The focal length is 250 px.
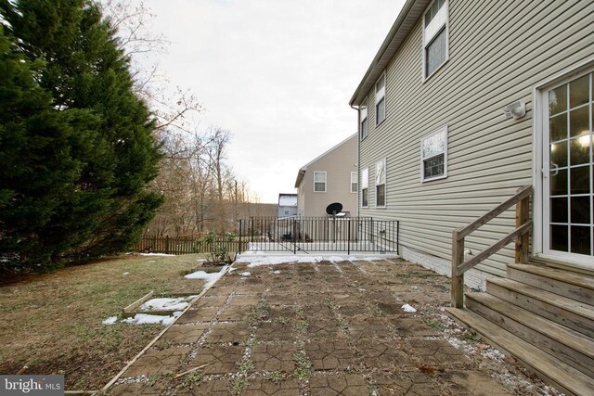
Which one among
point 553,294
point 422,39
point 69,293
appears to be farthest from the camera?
point 422,39

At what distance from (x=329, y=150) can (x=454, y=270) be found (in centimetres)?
1408

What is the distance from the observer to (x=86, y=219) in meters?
5.89

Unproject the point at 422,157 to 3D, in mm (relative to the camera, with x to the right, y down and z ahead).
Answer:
(2973, -965, 5809)

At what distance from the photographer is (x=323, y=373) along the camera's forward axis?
2027mm

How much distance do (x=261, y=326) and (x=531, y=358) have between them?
2.51 meters

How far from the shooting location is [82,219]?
5.82 meters

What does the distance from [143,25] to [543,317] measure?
14.5m

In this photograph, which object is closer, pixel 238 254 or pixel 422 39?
pixel 422 39

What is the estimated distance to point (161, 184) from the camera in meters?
13.0

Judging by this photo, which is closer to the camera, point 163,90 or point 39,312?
point 39,312

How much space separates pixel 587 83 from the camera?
2.61 meters

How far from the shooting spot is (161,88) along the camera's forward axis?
444 inches

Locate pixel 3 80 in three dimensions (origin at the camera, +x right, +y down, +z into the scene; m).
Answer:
(-4.84, -1.94, 4.05)

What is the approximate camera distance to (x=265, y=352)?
232 centimetres

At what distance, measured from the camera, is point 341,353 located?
7.57 ft

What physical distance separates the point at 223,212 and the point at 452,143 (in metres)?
18.7

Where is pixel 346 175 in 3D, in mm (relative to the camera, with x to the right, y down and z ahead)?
(3395, -1523, 16797)

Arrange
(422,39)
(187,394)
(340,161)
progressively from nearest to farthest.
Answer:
(187,394), (422,39), (340,161)

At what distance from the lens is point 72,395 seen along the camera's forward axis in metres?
1.82

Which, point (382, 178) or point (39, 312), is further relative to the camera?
point (382, 178)

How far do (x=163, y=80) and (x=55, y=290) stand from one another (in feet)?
32.1

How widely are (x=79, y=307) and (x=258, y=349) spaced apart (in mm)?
3199
